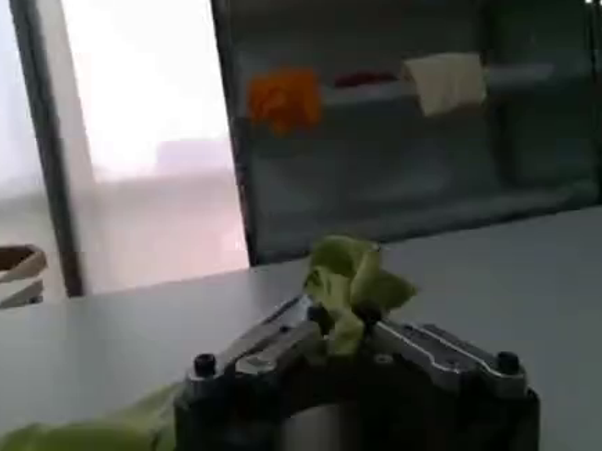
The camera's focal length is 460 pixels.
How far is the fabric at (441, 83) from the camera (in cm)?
129.5
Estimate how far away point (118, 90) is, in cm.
167.1
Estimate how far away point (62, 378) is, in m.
0.36
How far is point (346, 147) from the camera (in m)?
1.57
